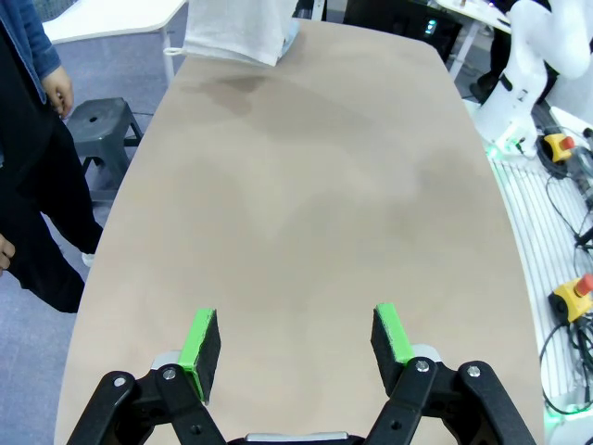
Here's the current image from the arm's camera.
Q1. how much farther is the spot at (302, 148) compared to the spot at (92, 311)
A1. 16.3cm.

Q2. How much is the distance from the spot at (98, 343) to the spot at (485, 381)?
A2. 37.2cm.

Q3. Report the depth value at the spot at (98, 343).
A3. 31.7cm.

